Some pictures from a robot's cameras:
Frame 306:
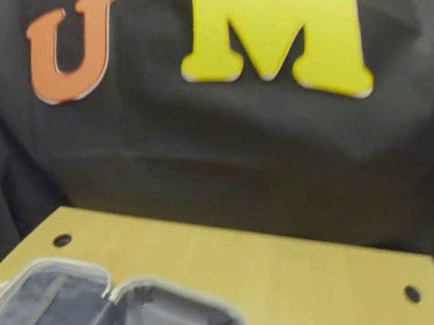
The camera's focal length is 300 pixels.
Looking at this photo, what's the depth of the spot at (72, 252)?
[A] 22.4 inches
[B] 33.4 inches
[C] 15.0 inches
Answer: A
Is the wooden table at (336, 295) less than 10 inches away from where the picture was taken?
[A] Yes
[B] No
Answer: B
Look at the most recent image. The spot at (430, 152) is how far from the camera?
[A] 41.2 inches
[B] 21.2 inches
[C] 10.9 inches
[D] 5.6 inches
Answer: B
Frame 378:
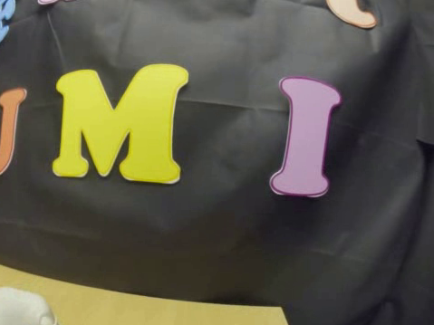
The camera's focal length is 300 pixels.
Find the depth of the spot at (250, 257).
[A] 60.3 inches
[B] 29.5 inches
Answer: B
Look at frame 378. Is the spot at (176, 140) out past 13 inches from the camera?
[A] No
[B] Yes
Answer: B
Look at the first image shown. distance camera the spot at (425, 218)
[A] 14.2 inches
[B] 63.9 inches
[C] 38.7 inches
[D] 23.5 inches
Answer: D
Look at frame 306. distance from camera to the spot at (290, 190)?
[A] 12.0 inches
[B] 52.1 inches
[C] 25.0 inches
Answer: C
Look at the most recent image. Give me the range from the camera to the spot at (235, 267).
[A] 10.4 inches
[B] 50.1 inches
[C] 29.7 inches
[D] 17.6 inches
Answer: C
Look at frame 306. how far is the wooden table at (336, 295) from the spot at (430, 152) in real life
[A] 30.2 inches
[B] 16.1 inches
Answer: B
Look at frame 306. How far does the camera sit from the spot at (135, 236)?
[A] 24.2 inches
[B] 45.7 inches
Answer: A
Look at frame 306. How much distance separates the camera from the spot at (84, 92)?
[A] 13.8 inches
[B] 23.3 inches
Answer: B
